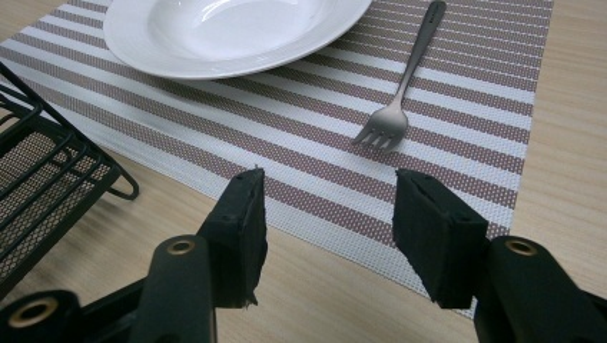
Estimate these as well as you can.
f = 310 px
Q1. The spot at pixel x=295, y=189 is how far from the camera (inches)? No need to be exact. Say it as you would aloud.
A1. Seven inches

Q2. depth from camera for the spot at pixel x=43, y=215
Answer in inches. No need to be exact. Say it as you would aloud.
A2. Five inches

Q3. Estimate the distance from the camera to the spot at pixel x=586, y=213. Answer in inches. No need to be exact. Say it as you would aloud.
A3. Six inches

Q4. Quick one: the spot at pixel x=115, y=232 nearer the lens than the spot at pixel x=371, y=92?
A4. Yes

